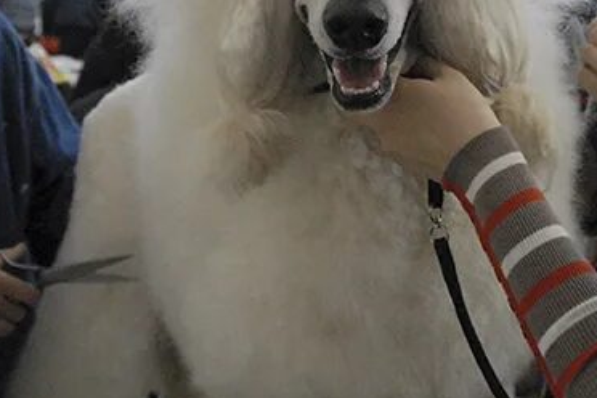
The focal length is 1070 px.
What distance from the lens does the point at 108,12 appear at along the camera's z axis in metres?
1.17

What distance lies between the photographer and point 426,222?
818 mm

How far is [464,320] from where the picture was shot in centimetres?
71

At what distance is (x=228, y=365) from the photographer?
861mm

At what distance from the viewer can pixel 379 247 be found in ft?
2.65

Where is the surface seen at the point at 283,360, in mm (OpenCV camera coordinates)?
(-12, 124, 828)

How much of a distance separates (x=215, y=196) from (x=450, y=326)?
0.70 feet

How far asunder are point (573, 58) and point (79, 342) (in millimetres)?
577

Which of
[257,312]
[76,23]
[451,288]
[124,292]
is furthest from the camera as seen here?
[76,23]

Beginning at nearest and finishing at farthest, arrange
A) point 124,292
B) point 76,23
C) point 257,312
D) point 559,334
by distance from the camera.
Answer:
point 559,334, point 257,312, point 124,292, point 76,23

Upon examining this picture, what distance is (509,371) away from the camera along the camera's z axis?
88cm

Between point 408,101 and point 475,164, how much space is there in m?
0.11

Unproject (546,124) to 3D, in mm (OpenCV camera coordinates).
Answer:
(186, -56, 800)

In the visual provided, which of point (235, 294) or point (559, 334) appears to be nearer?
point (559, 334)

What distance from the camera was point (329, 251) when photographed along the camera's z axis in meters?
0.82

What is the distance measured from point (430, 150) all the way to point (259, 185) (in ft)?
0.64

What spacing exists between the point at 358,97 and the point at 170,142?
0.24 metres

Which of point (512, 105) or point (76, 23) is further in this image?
point (76, 23)

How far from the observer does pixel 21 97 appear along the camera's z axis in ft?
3.76

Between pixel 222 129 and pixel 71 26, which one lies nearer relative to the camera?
pixel 222 129

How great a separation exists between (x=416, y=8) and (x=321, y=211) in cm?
17

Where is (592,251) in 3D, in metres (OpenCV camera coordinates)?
(0.28, 0.05, 1.03)

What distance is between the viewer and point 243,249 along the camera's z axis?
2.79 feet
